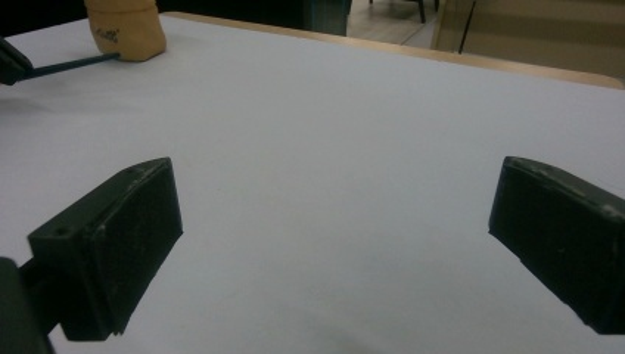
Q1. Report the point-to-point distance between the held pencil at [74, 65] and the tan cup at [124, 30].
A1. 7.6 cm

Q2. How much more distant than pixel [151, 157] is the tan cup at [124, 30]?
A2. 13.0 cm

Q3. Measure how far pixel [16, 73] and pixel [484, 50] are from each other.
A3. 156.1 cm

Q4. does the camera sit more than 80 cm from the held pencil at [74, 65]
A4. no

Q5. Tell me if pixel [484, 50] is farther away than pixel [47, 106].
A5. yes

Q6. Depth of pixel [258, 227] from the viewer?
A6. 19.1 cm

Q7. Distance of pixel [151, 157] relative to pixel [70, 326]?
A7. 20.8 cm

